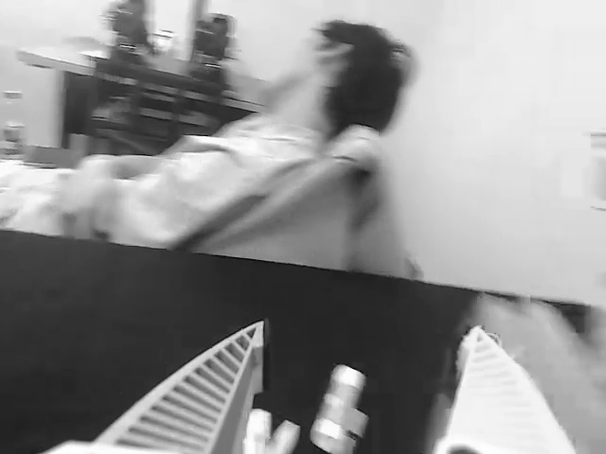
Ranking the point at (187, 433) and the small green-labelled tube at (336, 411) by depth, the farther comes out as the small green-labelled tube at (336, 411).
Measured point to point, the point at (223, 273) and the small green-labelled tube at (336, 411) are twenty-one centimetres apart.
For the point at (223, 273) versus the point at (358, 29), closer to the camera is the point at (223, 273).
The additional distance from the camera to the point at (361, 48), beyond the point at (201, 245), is fifteen centimetres.
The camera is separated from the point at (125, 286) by forty-five centimetres.
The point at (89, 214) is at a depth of sixty-seven centimetres.
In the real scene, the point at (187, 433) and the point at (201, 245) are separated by fifty-five centimetres, point to point.
